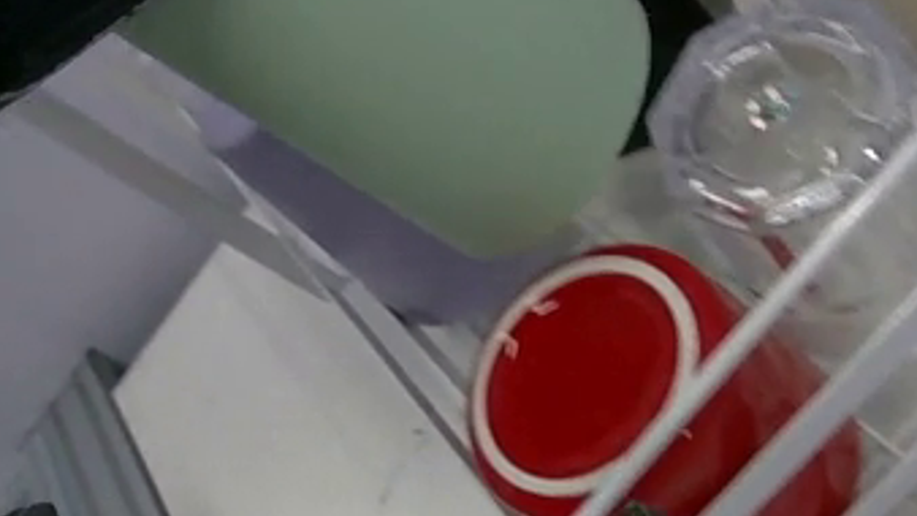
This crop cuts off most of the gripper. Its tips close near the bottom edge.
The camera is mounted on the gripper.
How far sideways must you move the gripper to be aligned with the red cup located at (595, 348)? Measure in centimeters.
7.0 centimeters to the right
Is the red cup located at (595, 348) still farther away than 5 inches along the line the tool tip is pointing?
no
